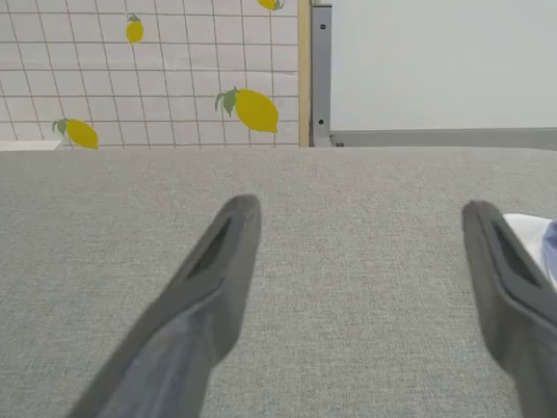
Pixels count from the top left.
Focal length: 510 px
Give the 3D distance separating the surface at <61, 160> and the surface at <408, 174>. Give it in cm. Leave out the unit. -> 30.5
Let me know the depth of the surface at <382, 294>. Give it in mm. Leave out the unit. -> 304
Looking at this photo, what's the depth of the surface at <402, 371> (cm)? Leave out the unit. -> 25.9
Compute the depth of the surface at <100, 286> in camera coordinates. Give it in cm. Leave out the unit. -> 31.9
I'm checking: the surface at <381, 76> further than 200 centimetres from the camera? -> no
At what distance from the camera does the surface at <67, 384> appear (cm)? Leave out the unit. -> 26.4
